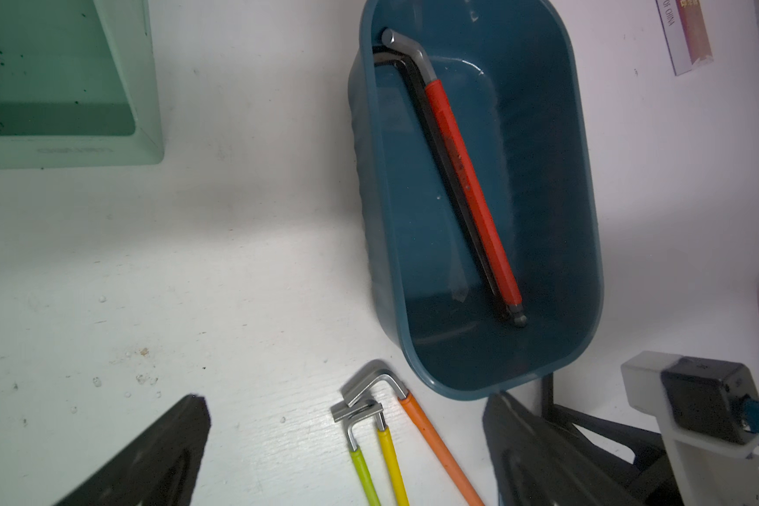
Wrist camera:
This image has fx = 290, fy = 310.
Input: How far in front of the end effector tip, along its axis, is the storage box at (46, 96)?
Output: 12.4 cm
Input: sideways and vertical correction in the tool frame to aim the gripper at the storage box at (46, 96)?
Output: 17.4 cm left; 8.1 cm up
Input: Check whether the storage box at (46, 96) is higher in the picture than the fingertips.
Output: yes
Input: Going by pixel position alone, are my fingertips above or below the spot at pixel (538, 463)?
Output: above
